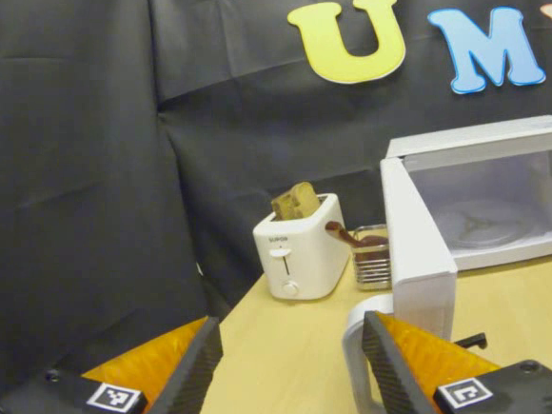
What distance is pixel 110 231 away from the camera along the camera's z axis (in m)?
0.746

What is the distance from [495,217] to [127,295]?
96.0 cm

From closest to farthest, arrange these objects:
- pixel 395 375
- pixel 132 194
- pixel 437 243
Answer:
1. pixel 395 375
2. pixel 437 243
3. pixel 132 194

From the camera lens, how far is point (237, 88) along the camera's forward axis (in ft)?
2.810

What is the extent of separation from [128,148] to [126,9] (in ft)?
1.959

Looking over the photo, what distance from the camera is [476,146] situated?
379mm

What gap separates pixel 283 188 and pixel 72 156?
619 mm

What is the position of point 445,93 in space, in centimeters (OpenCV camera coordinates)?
(49.2, -36.5, 72.3)

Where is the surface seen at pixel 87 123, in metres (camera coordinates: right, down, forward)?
(-0.527, -0.250, 0.694)

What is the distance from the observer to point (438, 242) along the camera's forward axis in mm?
158

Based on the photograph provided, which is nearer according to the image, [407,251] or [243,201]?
[407,251]

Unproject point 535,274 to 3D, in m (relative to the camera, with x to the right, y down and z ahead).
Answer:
(0.457, 0.151, 0.382)

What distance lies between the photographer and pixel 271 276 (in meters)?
0.574

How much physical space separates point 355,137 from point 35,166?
874 mm

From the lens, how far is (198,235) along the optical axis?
1036 mm

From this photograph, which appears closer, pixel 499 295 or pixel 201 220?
pixel 499 295

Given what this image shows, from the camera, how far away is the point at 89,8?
0.644 meters

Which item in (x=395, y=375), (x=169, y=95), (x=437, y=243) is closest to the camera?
(x=395, y=375)

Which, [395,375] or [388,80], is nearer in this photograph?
[395,375]

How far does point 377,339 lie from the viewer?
0.120 meters

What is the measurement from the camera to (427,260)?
142mm

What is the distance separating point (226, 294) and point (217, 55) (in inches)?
37.89

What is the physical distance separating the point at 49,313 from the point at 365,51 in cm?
121.0
